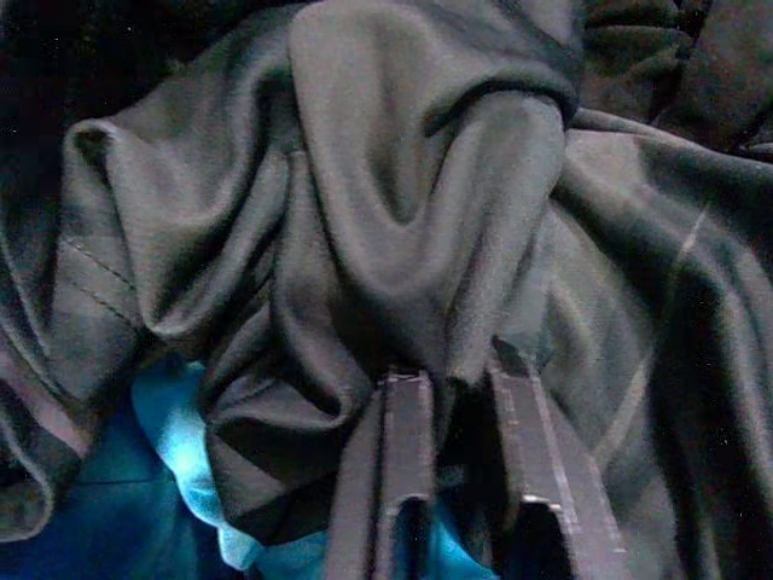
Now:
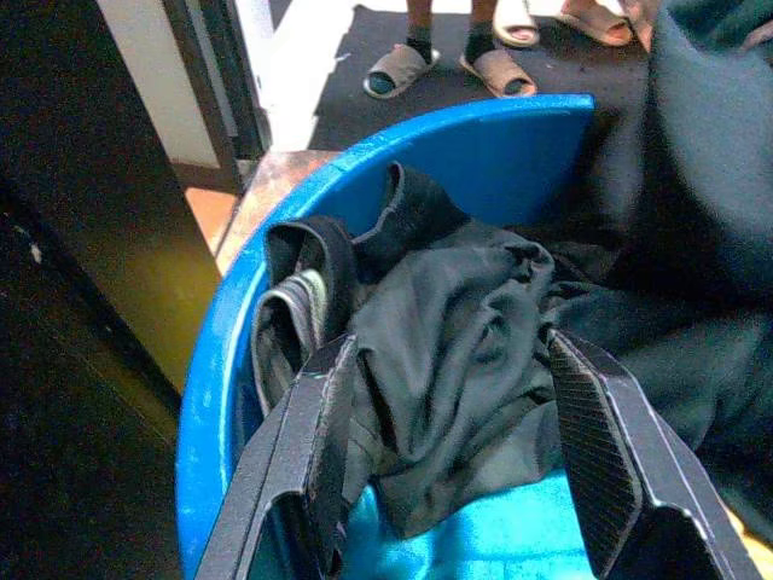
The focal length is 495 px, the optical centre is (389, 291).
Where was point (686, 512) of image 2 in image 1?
on the gripper
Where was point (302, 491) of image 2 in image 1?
on the gripper
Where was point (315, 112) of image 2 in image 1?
out of view
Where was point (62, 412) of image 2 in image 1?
out of view
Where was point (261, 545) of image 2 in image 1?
on the gripper
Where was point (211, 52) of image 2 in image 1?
out of view
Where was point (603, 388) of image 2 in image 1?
on the gripper
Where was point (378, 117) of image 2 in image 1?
out of view
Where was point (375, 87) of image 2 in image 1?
out of view
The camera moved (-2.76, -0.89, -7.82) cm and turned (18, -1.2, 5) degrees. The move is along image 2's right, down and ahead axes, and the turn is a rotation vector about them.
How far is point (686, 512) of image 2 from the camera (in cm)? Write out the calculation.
In image 1: it moves with the camera, so can't triangulate
Depth ≈ 6.5 cm
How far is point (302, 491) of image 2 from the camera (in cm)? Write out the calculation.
In image 1: it moves with the camera, so can't triangulate
Depth ≈ 6.9 cm
